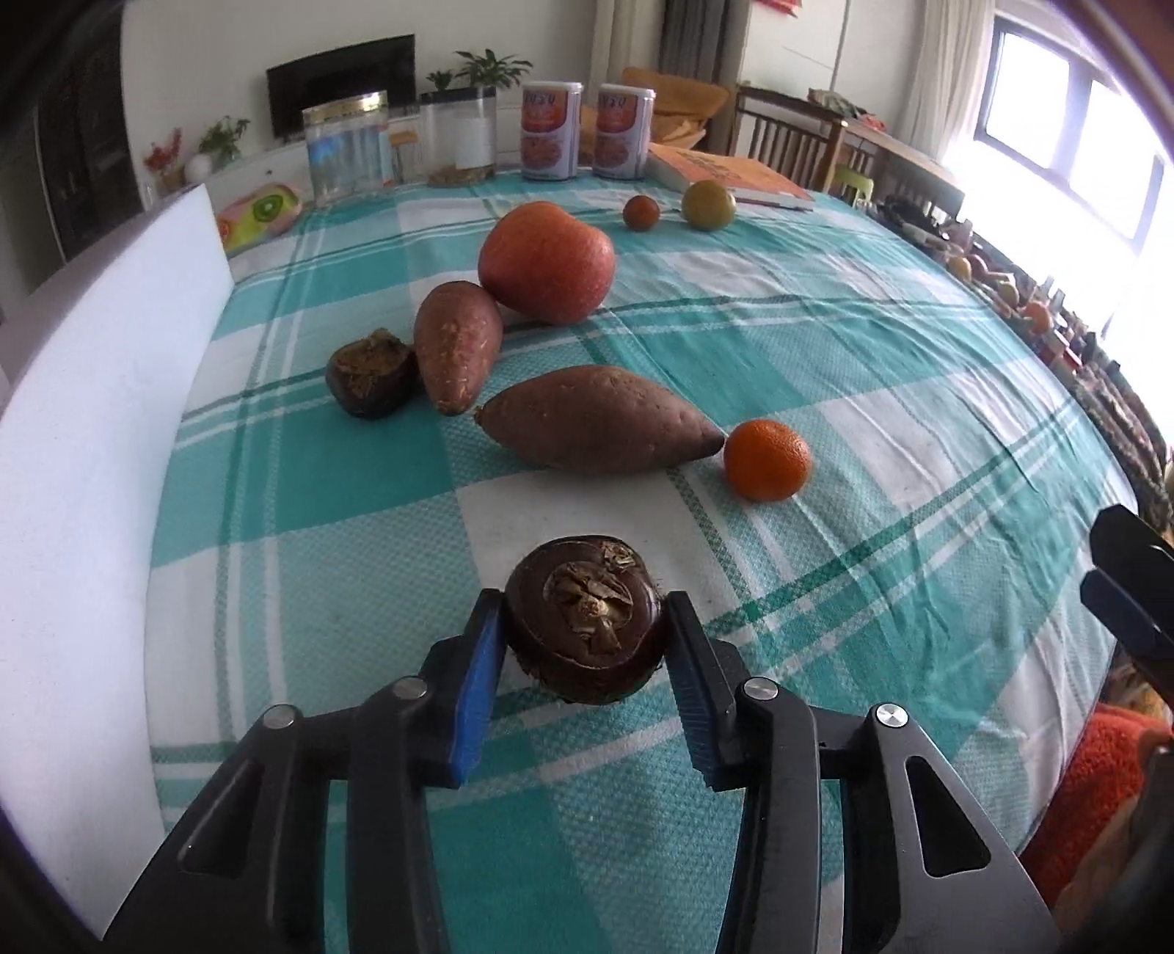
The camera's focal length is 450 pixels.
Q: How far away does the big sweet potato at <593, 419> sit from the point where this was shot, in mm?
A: Approximately 148 millimeters.
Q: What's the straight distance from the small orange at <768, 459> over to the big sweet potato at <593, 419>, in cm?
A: Estimated: 6.5 centimeters.
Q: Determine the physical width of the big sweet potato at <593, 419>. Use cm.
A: Around 3.7 centimeters across.
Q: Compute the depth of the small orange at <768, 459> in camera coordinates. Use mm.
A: Approximately 153 millimeters.
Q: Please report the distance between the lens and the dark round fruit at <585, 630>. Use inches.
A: Depth: 3.9 inches.
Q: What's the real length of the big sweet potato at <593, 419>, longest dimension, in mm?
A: I make the big sweet potato at <593, 419> about 80 millimeters.
